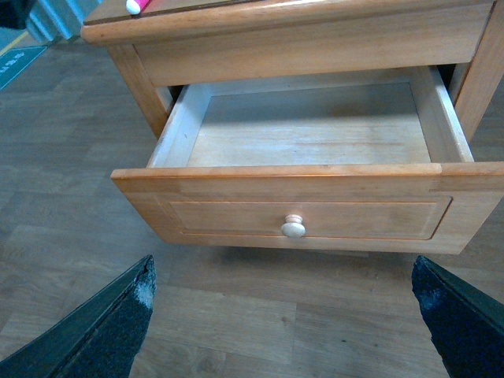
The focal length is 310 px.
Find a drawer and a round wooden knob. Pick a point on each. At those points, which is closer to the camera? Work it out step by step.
Drawer: pixel (357, 167), depth ≈ 26.9 cm
Round wooden knob: pixel (293, 228), depth ≈ 32.8 cm
Comparison: 26.9 < 32.8
Closer to the camera: drawer
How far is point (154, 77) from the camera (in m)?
0.399
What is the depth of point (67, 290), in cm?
72.8
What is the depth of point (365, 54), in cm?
33.4
